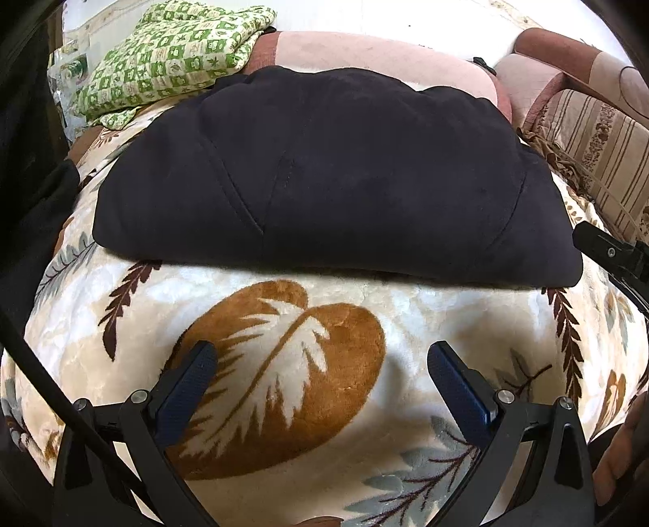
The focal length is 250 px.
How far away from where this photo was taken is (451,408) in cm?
8.0

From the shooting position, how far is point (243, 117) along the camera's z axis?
134 millimetres

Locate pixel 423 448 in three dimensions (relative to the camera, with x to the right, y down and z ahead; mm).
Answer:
(53, 95, 100)

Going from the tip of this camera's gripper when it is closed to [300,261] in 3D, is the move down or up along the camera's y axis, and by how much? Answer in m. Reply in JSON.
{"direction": "up", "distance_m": 0.040}

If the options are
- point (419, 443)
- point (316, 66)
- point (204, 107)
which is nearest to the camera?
point (419, 443)

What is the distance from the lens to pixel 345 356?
0.136 metres

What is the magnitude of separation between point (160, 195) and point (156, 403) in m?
0.130

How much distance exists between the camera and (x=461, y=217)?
0.417ft

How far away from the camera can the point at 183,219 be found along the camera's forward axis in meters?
0.137

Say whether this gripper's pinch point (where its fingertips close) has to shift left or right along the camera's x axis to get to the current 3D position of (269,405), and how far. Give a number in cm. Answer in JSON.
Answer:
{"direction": "left", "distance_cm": 2.8}

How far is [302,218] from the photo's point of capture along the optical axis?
12.9 cm

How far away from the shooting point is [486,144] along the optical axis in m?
0.141

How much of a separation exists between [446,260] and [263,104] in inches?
6.08

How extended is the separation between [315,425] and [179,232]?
14.0cm

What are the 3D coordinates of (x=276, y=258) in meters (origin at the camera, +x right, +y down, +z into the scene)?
(-0.028, -0.007, 0.149)

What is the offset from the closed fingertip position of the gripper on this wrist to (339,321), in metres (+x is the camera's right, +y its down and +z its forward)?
(0.010, -0.003, 0.021)

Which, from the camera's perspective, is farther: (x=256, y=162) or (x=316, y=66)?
(x=316, y=66)

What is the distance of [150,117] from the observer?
40.2 centimetres

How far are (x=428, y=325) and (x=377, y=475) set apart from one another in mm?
100

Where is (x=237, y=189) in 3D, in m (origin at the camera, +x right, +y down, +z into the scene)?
(-0.047, -0.045, 0.127)

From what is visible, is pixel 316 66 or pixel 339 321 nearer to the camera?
pixel 339 321

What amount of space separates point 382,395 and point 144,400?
11.4cm

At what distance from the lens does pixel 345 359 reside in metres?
0.135

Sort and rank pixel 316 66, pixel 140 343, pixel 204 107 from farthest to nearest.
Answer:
1. pixel 316 66
2. pixel 204 107
3. pixel 140 343

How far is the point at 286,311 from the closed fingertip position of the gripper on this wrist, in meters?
0.034

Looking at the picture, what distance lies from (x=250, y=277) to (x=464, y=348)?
0.155 meters
